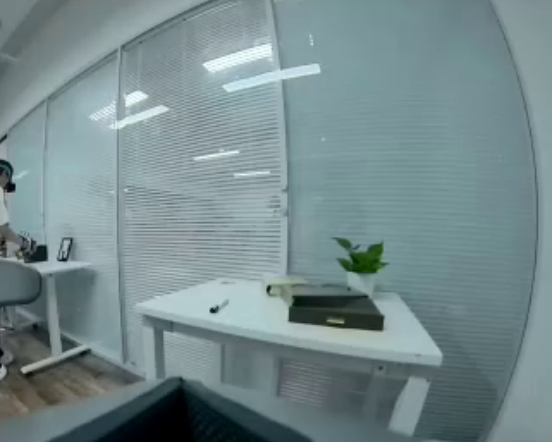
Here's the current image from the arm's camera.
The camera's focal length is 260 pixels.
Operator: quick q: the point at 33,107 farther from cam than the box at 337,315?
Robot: Yep.
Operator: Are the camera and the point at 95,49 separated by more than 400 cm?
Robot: Nope.
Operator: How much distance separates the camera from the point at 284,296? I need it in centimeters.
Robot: Around 85.7 cm.
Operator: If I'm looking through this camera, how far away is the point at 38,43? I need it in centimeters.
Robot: Around 191.3 cm.
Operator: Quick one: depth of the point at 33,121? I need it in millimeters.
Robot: Around 1863 mm.
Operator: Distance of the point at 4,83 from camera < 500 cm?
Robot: Yep.
